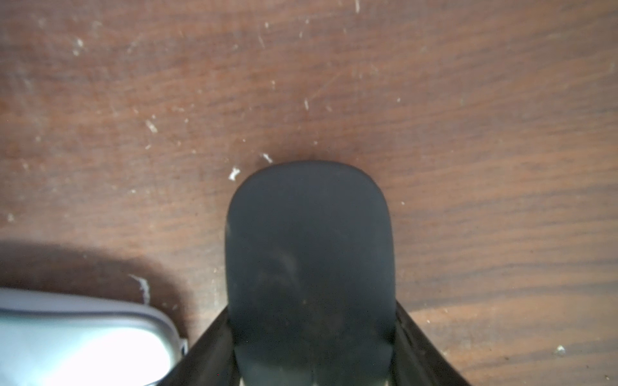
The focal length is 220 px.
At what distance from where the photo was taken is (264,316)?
0.071m

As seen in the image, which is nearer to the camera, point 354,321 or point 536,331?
point 354,321

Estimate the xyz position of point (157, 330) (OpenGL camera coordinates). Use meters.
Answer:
(-0.061, -0.053, -0.087)

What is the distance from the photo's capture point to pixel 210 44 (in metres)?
0.072

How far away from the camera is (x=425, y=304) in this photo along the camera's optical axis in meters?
0.096

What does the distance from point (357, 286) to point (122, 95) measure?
0.333 ft

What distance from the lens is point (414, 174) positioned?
8.2 cm

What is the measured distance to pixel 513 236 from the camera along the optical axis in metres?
0.088

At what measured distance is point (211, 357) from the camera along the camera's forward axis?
2.72 inches

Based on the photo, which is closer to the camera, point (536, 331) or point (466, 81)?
point (466, 81)

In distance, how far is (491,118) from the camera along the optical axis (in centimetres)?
7.8

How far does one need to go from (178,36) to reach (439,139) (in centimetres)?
9.6

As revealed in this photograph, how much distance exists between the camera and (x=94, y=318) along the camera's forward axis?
3.24 inches

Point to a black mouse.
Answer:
[309, 250]

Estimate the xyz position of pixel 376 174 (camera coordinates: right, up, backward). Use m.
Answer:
(0.025, 0.005, -0.082)

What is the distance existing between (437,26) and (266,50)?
0.187 feet

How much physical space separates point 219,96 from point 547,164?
0.123 meters
